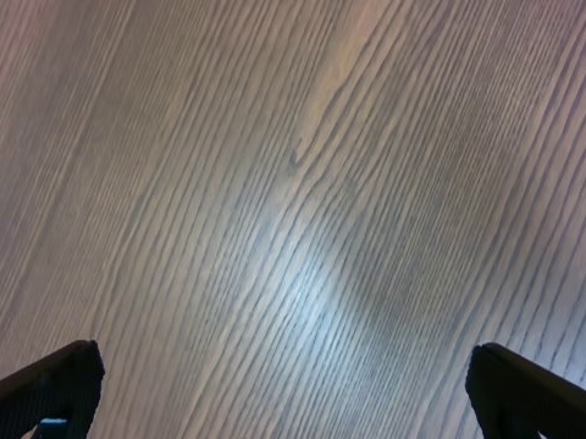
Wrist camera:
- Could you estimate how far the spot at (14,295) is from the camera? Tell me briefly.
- I'd say 37.4 cm.
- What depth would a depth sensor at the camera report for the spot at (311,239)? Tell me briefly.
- Close to 32.2 cm.
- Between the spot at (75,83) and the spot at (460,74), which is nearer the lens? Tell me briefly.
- Looks like the spot at (460,74).
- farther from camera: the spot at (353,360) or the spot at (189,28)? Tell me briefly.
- the spot at (189,28)
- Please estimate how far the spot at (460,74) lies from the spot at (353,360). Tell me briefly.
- It's about 23.7 cm.
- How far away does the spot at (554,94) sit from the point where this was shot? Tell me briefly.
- Approximately 29.5 cm.
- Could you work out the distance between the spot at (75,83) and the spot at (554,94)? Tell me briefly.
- Best guess: 41.9 cm.
